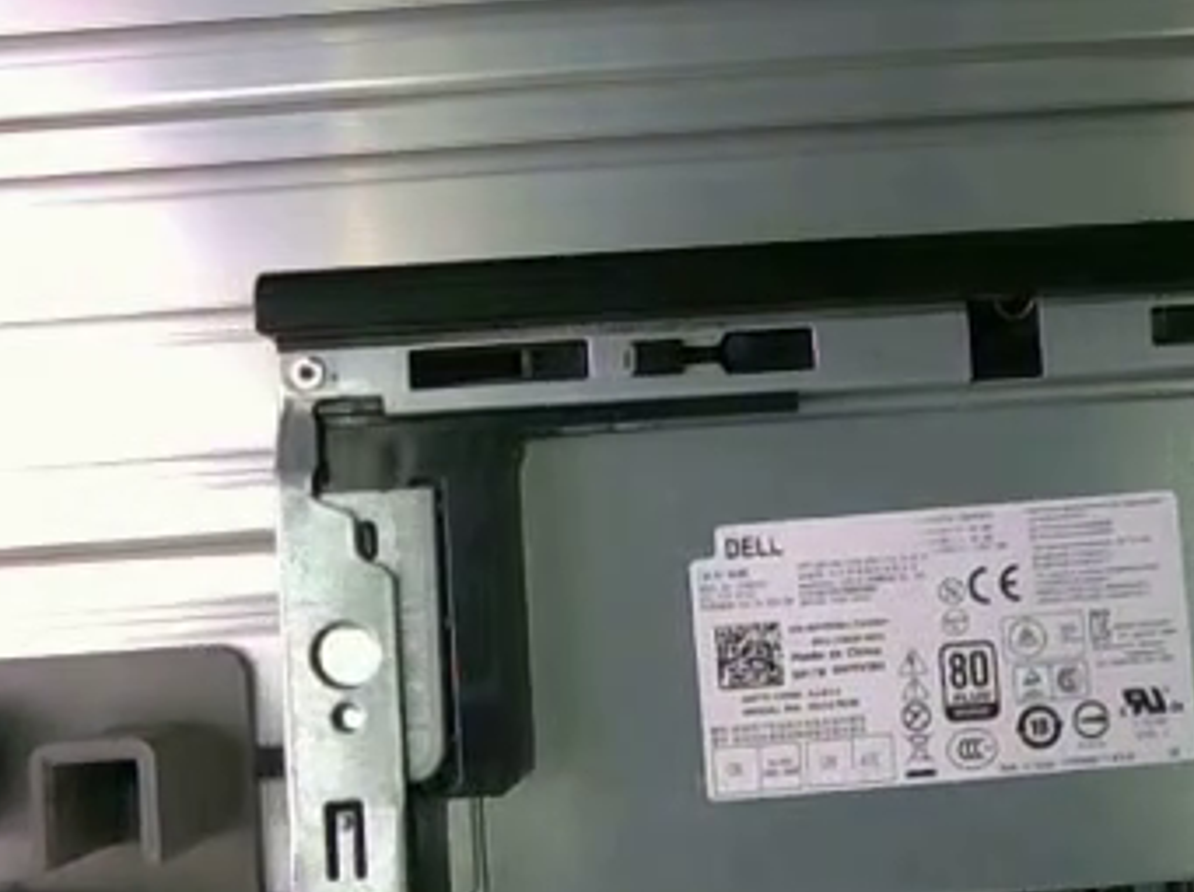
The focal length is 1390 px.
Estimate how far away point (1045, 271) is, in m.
0.21
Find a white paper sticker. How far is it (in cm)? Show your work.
Location: (943, 645)
Opposite edges: (697, 666), (1189, 625)
Span in the image = √((1189 - 697)² + (666 - 625)²) = 494 px
Actual span ≈ 7.8 cm
Depth = focal length × actual span / span in the image = 1390 × 7.8 / 494 = 21.9 cm
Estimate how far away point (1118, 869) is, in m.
0.22
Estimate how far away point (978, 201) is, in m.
0.38
